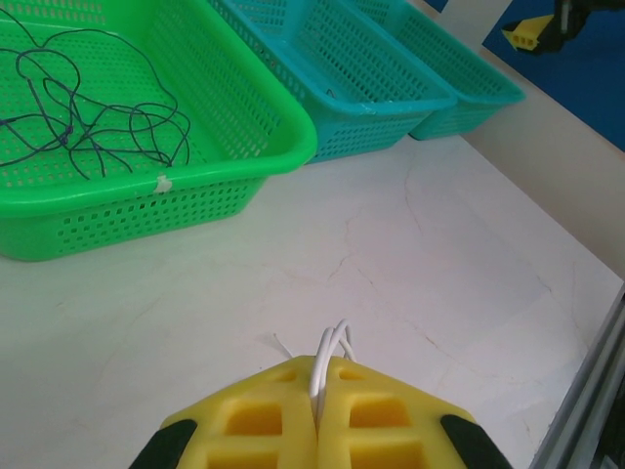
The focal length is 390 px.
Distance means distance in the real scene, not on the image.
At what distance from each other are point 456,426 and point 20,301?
268 millimetres

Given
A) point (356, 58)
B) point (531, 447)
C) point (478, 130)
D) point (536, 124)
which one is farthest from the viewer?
point (478, 130)

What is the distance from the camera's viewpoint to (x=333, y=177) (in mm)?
459

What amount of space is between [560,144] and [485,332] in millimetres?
458

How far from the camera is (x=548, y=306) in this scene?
0.463 meters

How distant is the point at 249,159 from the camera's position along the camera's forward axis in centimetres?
25.7

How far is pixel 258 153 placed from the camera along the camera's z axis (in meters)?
0.355

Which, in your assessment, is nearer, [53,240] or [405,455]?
[405,455]

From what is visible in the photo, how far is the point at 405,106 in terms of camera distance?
41.3cm

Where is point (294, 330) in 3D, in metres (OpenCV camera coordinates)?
(-0.015, 0.075, 0.300)

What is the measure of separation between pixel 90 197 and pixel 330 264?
0.718 ft

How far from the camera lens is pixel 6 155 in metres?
0.292

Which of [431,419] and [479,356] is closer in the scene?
[431,419]

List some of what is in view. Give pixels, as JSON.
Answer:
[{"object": "white strand", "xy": [332, 350]}]

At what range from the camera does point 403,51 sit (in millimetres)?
545

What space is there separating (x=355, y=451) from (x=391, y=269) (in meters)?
0.342

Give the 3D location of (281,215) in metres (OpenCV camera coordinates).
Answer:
(-0.031, -0.018, 0.379)

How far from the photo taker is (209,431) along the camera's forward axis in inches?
2.38
